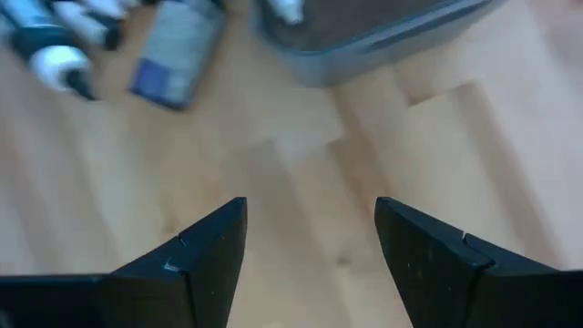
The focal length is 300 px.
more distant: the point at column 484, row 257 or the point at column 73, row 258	The point at column 73, row 258
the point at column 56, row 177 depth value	21.6 cm
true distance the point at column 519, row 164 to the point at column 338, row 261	12.6 cm
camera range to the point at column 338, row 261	19.2 cm
